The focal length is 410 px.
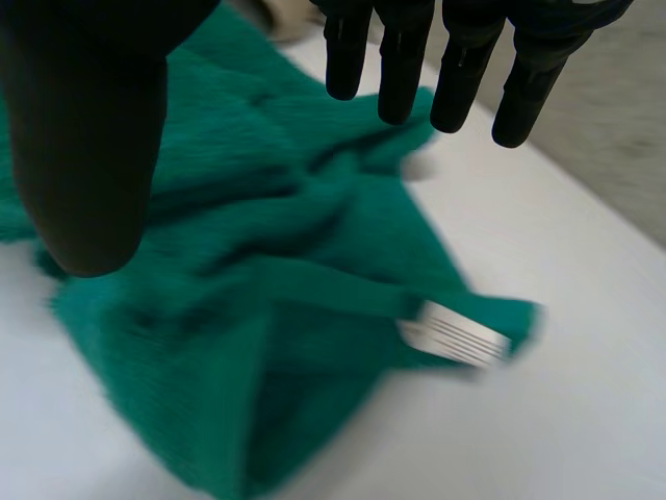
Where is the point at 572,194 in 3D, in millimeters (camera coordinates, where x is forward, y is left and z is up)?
(495, -296, 64)

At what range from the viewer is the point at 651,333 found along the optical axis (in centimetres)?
34.4

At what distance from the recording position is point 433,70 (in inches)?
24.85

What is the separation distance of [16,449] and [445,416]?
0.18m

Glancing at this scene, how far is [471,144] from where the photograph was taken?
1.580ft

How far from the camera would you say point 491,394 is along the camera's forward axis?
0.767 feet

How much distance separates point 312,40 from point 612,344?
1.390ft

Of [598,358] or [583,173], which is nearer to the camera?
[598,358]

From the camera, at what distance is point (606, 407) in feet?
0.86

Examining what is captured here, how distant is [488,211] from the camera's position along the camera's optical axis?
386 millimetres

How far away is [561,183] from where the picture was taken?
504 millimetres

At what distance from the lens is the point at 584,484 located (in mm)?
215

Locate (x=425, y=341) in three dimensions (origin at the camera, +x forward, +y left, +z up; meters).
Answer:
(0.226, -0.053, -0.052)

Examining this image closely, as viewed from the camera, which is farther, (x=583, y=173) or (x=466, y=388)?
(x=583, y=173)

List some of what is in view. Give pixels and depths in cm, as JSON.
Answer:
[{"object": "white label", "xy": [456, 338], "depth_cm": 23.2}]

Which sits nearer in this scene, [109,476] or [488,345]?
[109,476]

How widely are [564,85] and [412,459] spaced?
0.52 metres

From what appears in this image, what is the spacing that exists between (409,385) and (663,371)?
237 mm
